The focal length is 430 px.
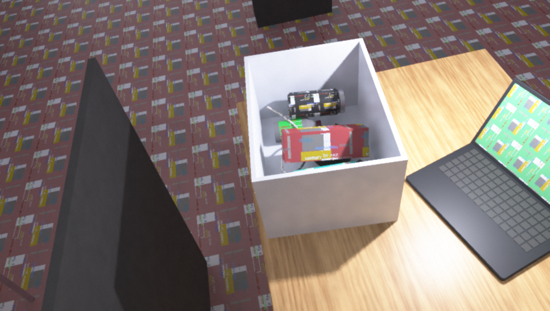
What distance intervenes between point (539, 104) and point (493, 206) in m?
0.24

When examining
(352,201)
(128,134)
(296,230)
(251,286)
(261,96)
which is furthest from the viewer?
(251,286)

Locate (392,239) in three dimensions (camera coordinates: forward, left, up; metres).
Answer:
(0.949, -0.259, -0.186)

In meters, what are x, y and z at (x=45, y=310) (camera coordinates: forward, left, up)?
(0.677, 0.362, -0.245)

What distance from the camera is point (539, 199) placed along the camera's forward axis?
951 mm

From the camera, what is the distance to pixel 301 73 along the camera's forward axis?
112.9 cm

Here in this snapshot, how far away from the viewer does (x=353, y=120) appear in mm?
1192

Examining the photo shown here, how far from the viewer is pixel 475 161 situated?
103.9 centimetres

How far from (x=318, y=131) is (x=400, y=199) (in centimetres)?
23.2

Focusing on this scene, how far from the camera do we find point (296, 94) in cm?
111.5

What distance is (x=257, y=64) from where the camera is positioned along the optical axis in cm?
109.5

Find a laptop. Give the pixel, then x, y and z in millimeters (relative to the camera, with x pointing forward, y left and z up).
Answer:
[498, 184], at (990, -516, -67)

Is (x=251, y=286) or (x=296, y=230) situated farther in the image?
(x=251, y=286)

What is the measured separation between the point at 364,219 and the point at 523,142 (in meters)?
0.40

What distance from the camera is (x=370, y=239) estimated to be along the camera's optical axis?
95.6 cm

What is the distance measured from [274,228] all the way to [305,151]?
0.19 m

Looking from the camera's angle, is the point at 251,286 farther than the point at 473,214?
Yes

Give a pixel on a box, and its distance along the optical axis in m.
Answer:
(325,142), 0.985 m

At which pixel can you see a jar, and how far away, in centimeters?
(316,103), 110.3 centimeters

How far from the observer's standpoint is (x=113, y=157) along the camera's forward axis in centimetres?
109.3
